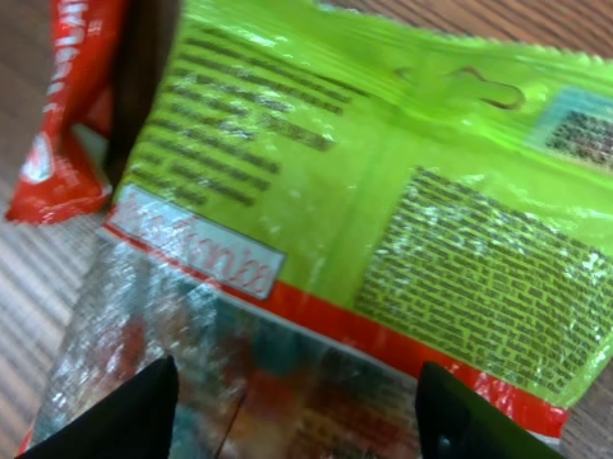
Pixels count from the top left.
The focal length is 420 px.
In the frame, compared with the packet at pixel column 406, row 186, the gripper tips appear lower.
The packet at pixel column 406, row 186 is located 2.1 in from the end effector's fingertips.
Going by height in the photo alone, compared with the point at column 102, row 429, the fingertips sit higher.
